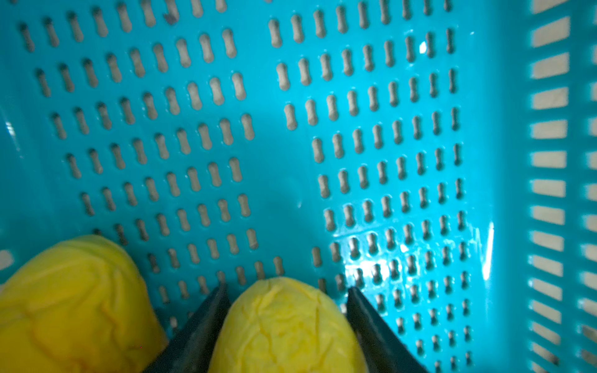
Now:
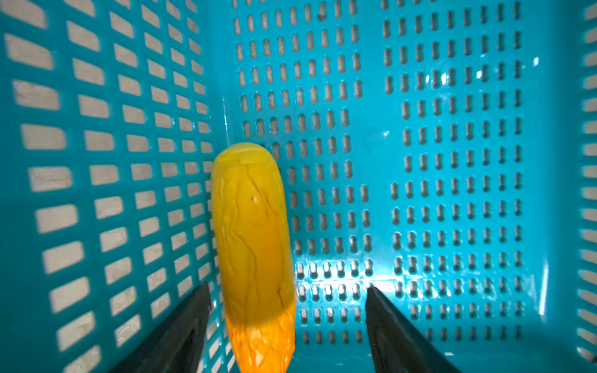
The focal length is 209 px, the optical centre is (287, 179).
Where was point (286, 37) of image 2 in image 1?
[119, 54]
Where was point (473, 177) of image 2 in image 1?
[411, 224]
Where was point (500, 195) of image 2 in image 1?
[442, 242]
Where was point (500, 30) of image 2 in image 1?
[429, 28]
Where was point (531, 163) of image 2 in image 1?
[474, 198]
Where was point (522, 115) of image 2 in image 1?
[462, 141]
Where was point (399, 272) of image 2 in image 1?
hidden
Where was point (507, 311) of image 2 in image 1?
[458, 364]
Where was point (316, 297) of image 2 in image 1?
out of view
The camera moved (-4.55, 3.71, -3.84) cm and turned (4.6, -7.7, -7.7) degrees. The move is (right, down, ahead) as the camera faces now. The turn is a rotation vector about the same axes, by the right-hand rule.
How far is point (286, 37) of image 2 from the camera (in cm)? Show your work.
Same point in image 1: (119, 54)
Lens distortion: small, but non-square pixels can throw off triangulation
Depth ≈ 12.8 cm
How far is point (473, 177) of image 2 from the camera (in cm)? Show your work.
Same point in image 1: (411, 224)
Lens distortion: small
With the camera's turn undone = (411, 224) rotated by (-4.6, 7.7, 7.7) degrees = (447, 268)
Parallax in y = 268 − 177 = 91 px
Pixels from centre = 268 − 179 = 89 px
Depth = (focal length × move down − pixels from centre × move ahead) / parallax = (209 × 3.71 − 89 × (-3.84)) / 91 = (775.39 − (-341.76)) / 91 = 1117.15 / 91 = 12.3 cm
